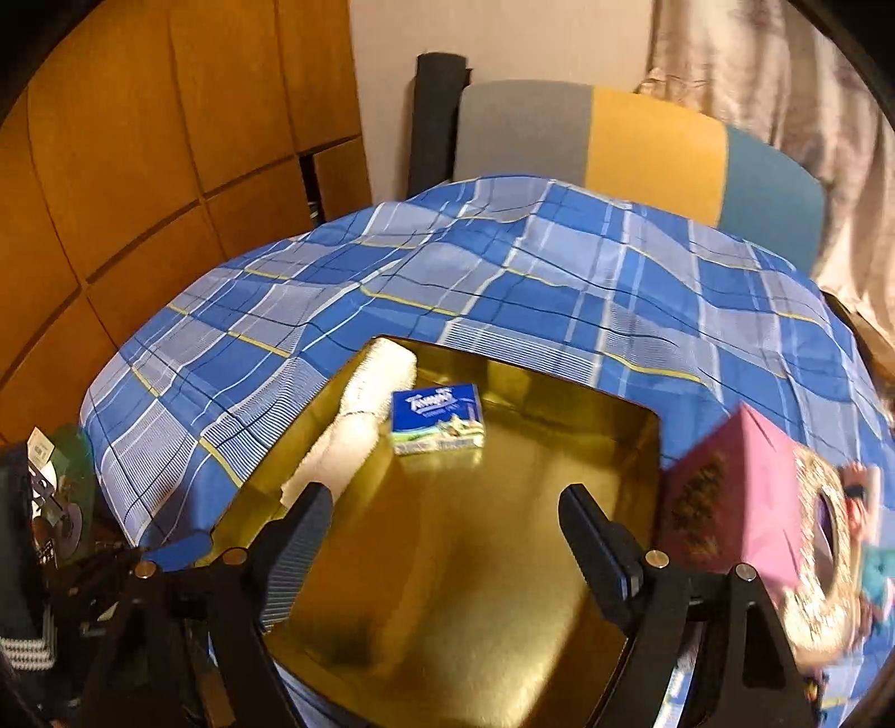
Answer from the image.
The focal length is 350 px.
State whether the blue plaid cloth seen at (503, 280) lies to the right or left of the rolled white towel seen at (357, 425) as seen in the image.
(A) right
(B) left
(A) right
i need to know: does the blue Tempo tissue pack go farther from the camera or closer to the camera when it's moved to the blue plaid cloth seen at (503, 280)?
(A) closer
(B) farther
(B) farther
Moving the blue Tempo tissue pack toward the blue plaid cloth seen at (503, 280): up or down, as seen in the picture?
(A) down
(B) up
(B) up
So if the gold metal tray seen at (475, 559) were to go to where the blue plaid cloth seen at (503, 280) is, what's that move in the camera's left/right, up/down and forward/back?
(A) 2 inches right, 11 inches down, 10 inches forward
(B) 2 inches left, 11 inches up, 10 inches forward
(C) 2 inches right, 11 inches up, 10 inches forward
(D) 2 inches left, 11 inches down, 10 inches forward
(C) 2 inches right, 11 inches up, 10 inches forward
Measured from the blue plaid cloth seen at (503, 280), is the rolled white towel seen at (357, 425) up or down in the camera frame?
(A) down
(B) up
(A) down
